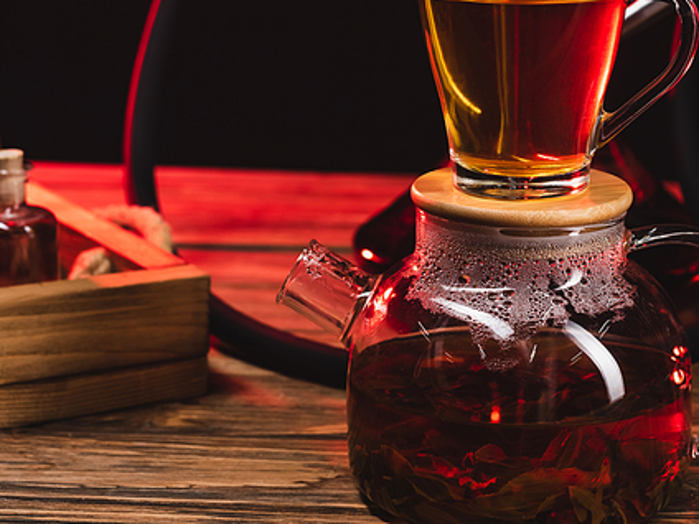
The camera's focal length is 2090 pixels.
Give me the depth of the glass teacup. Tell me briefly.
Close to 82.6 centimeters.
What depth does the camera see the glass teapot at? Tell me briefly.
81.5 centimeters, roughly.
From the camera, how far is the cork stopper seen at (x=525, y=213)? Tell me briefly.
Estimated at 81.0 centimeters.
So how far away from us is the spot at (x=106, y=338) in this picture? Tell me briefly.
93.5 centimeters from the camera.
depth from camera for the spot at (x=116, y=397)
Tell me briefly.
Maybe 94.1 centimeters.
